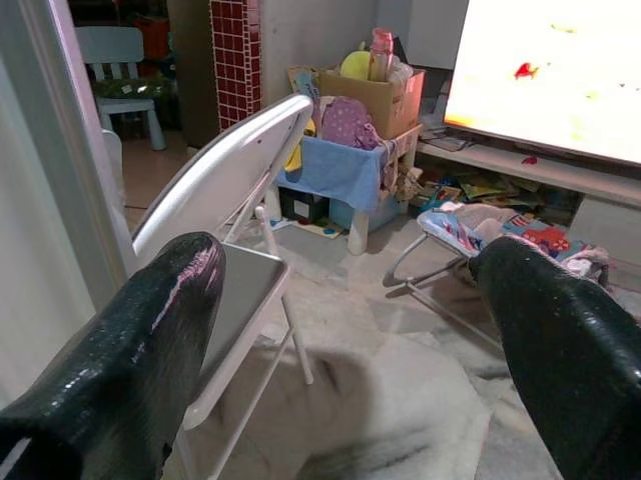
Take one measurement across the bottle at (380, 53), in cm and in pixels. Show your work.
Physical size ≈ 16.9 cm
Edge pixels: (378, 81), (383, 29)
Size in the image = √((383 - 378)² + (81 - 29)²) = 52 px
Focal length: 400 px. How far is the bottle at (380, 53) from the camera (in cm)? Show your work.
Depth = focal length × physical size / size in the image = 400 × 16.9 / 52 = 130.0 cm
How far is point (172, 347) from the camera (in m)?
0.070
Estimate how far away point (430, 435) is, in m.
0.946
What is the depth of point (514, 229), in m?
1.380
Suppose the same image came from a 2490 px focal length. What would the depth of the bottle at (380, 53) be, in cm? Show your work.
Depth = focal length × physical size / size in the image = 2490 × 16.9 / 52 = 809.2 cm
